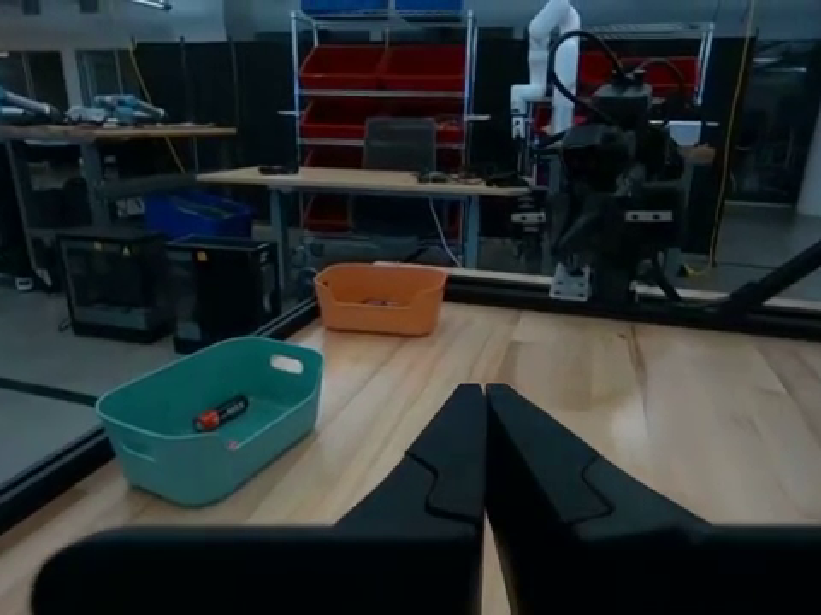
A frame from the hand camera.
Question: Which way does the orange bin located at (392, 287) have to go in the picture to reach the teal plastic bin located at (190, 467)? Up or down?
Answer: down

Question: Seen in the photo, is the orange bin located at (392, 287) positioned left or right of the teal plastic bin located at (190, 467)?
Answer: right

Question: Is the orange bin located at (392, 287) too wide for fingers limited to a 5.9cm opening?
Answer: yes

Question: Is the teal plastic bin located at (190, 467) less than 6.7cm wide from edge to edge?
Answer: no

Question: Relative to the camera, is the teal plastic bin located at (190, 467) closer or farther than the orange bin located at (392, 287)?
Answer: closer

